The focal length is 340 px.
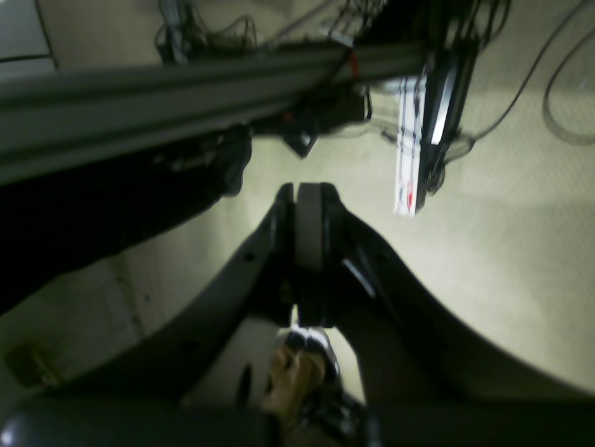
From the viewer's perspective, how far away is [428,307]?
0.220ft

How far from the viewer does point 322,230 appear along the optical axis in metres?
0.10

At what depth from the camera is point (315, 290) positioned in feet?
0.32

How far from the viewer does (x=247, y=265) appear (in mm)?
80

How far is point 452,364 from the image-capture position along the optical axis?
2.10 inches

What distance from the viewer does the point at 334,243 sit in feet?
0.30

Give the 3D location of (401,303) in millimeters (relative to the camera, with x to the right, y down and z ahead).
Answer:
(21, 16, 68)

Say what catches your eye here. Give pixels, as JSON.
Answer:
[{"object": "grey beam", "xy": [133, 105]}]

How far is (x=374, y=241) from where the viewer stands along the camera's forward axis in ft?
0.29

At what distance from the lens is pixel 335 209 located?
0.324ft
